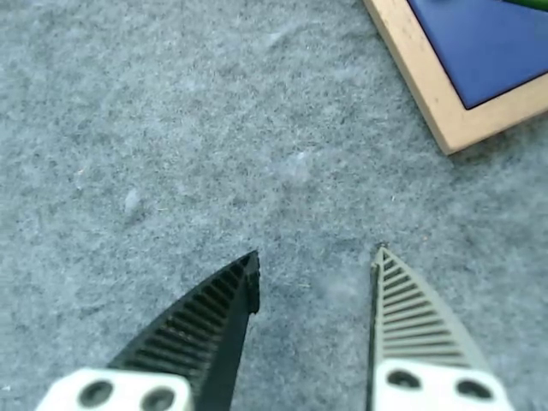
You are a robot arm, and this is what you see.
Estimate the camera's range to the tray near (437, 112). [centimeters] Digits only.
12.2
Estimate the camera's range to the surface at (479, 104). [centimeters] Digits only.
11.9
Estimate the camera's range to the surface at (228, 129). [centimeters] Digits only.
14.2
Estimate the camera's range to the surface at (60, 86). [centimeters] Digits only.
15.6
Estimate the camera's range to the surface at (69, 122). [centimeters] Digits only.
15.4
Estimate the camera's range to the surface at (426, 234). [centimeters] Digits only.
12.8
